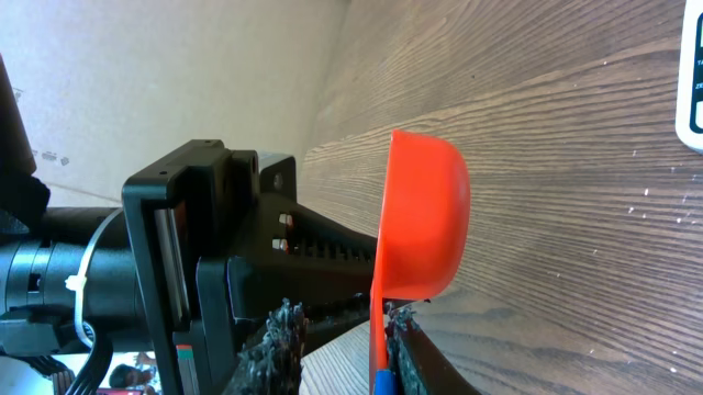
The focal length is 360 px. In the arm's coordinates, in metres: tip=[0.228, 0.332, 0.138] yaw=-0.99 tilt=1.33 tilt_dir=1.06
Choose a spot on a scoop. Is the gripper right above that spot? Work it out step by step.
Scoop: pixel (423, 228)
Spot straight below the gripper: (655, 374)
Gap right in the picture: about 0.010 m, ignoring height (the point only appears left of the landing spot because of the viewpoint)
Gap up in the picture: about 0.032 m
Picture right, in the arm's axes = (cos(yaw), sin(yaw)) = (cos(-0.99), sin(-0.99)) = (0.549, -0.836)
Picture up, in the arm's axes = (-sin(yaw), cos(yaw)) = (0.836, 0.549)
Move = gap right * picture right + gap up * picture up = 0.010 * (0.549, -0.836) + 0.032 * (0.836, 0.549) = (0.032, 0.009) m
Goal = tip + move = (0.228, 0.332) + (0.032, 0.009) = (0.260, 0.341) m
Length of the move = sqrt(0.032^2 + 0.009^2) = 0.033 m
Lined up (within 0.02 m)? 0.033 >= 0.02, so no
